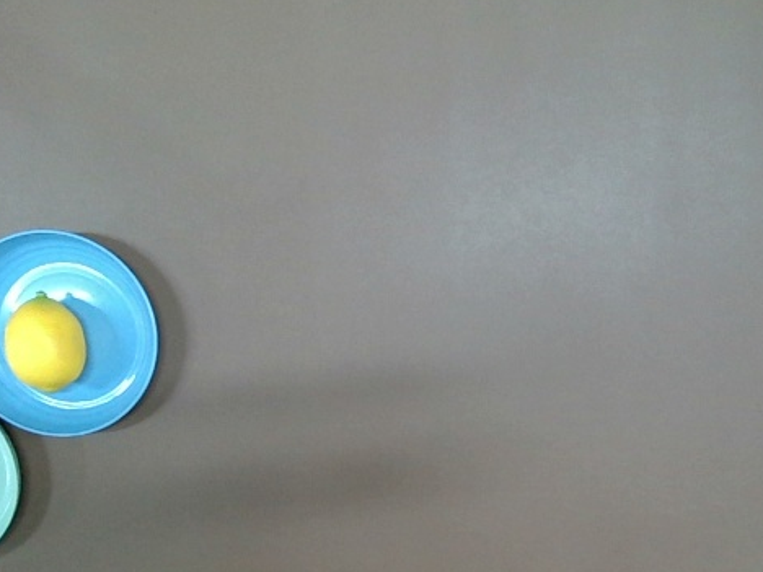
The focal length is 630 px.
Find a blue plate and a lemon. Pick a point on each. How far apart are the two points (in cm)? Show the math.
Blue plate: at (80, 272), depth ≈ 60.3 cm
Lemon: at (44, 341), depth ≈ 56.5 cm
Gap across the image ≈ 6.9 cm
Depth gap = 60.3 - 56.5 = 3.8 cm
Straight-line distance = sqrt(gap across the image^2 + depth gap^2) = sqrt(6.9^2 + 3.8^2) = 7.9 cm
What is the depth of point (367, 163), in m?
0.593
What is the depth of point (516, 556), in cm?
64.7
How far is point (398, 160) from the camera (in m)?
0.592
